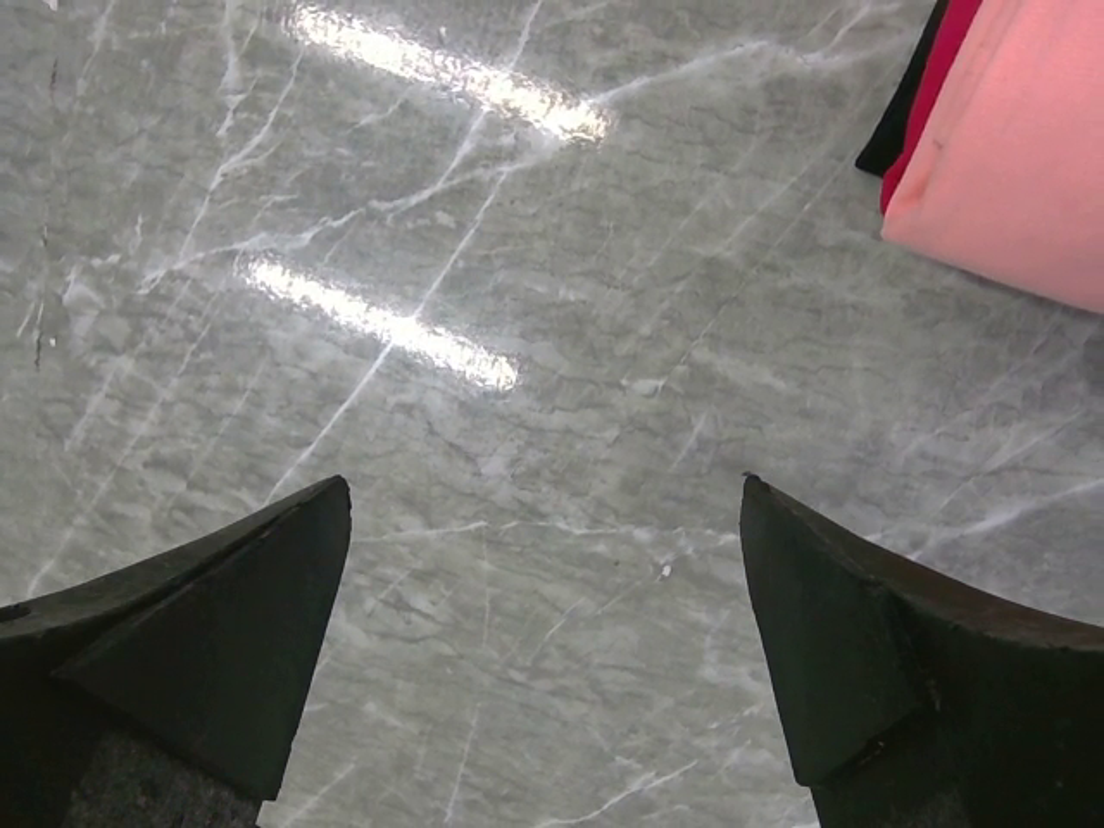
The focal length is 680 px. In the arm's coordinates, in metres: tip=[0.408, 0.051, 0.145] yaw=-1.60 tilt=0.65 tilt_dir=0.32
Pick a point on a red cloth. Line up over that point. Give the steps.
Red cloth: pixel (937, 68)
Going straight down, the gripper lands at: (638, 370)
Gap right in the image ≈ 0.090 m
Gap up in the image ≈ 0.102 m
Image right, in the arm's axes = (cos(yaw), sin(yaw)) = (cos(-1.60), sin(-1.60)) = (-0.029, -1.000)
Image up, in the arm's axes = (-sin(yaw), cos(yaw)) = (1.000, -0.029)
Move = gap right × image right + gap up × image up = 0.090 × (-0.029, -1.000) + 0.102 × (1.000, -0.029) = (0.099, -0.093) m
Target = tip + move = (0.408, 0.051) + (0.099, -0.093) = (0.507, -0.042) m
Length of the move = √(0.099² + (-0.093)²) = 0.136 m
Lined up before the move (within 0.02 m)? 0.136 ≥ 0.02, so no
